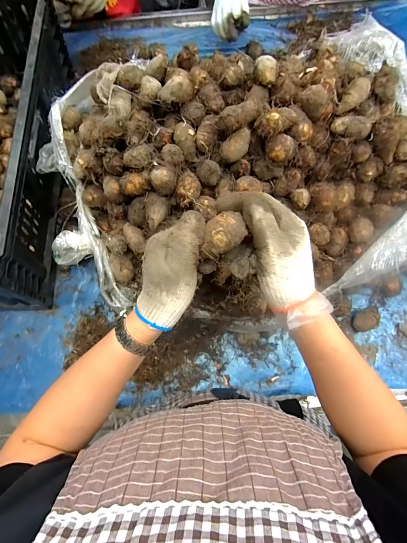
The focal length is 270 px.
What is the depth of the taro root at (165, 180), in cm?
41.1
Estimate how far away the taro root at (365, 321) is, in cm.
54.9
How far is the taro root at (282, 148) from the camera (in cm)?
39.9
